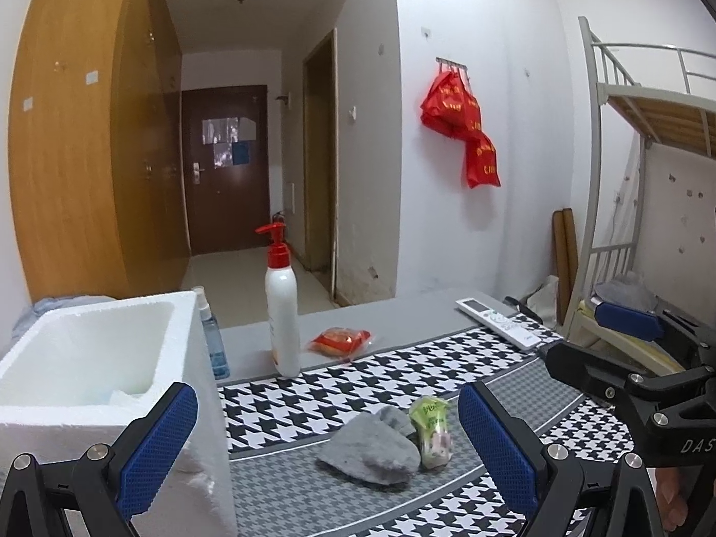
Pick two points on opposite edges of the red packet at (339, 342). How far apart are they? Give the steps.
Physical size ≈ 7.9 cm
Endpoints: (311, 340), (365, 345)
Apparent size = sqrt((365 - 311)^2 + (345 - 340)^2) = 54 px
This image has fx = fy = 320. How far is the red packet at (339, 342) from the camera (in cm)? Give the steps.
Distance from the camera = focal length * physical size / apparent size = 320 * 7.9 / 54 = 46.8 cm
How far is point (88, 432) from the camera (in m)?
0.115
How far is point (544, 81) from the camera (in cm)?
136.8
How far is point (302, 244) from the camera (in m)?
3.114
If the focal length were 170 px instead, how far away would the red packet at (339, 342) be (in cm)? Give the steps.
Distance from the camera = focal length * physical size / apparent size = 170 * 7.9 / 54 = 24.9 cm
